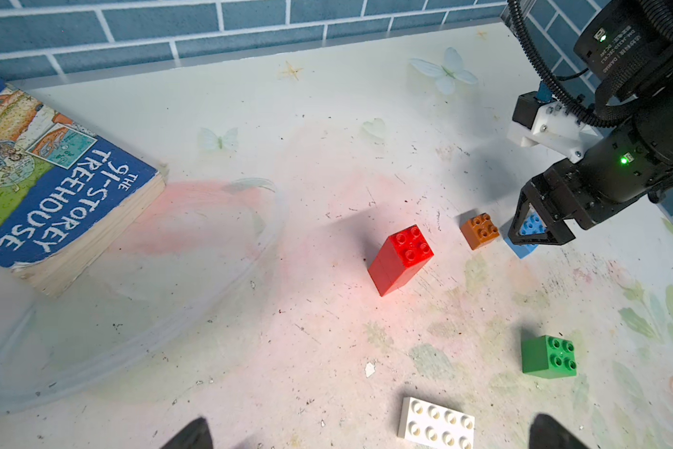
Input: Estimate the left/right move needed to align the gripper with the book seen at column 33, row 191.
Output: Left by 28.1 centimetres.
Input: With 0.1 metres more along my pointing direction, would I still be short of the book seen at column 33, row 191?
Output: Yes.
